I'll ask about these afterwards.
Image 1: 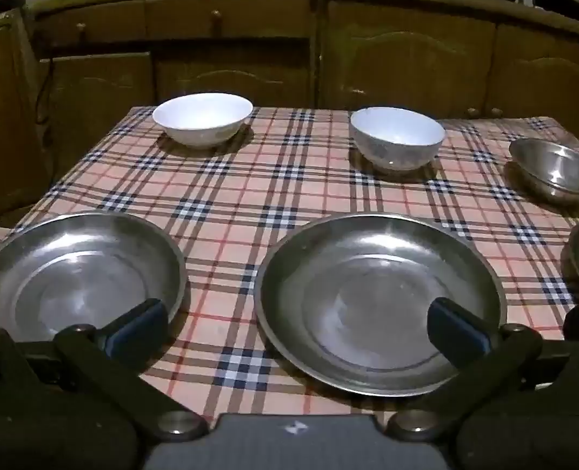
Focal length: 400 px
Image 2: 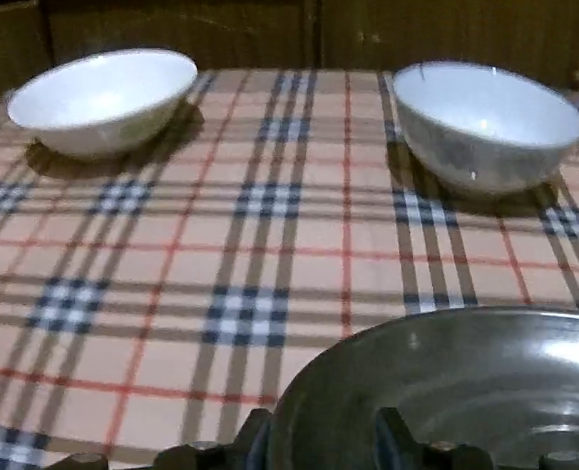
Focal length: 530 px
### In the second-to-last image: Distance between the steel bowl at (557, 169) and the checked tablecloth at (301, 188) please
around 39.0cm

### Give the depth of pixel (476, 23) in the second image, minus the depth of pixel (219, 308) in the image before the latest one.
25.1cm

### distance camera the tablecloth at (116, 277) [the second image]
around 27.8cm

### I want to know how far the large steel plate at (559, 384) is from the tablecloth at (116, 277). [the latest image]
around 22.4cm

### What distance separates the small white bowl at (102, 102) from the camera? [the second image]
around 41.0cm

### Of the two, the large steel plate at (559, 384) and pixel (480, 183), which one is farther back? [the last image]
pixel (480, 183)

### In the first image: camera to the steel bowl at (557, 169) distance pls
around 50.3cm

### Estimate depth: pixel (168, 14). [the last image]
around 63.0cm

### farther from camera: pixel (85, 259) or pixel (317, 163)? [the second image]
pixel (317, 163)

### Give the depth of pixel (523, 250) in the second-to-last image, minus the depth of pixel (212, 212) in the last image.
6.4cm

